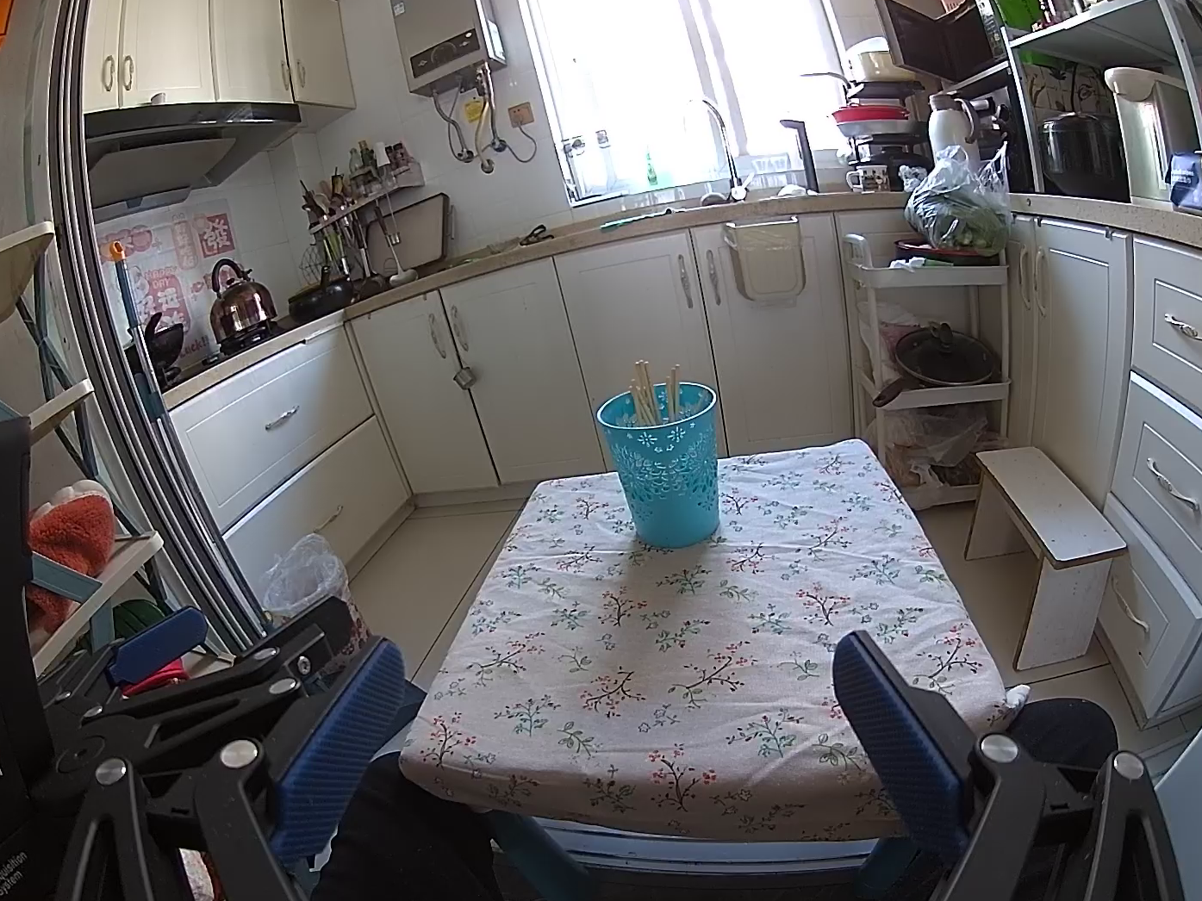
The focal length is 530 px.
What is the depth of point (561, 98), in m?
1.514
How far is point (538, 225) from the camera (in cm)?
172.9
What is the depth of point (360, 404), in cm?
156.4
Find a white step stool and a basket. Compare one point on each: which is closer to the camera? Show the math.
White step stool: at (1029, 505), depth ≈ 72.4 cm
Basket: at (664, 462), depth ≈ 53.9 cm
Comparison: 53.9 < 72.4
Answer: basket
